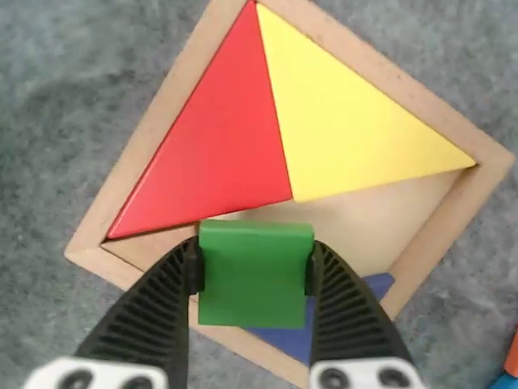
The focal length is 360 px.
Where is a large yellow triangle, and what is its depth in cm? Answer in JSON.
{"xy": [351, 139], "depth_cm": 13.1}
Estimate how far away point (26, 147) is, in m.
0.134
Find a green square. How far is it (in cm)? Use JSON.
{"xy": [256, 259], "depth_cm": 11.7}
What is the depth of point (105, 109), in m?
0.133
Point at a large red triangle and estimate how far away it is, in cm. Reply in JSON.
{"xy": [218, 164], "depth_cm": 12.9}
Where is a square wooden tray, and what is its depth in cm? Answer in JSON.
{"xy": [445, 200], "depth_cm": 14.2}
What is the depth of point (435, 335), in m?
0.158
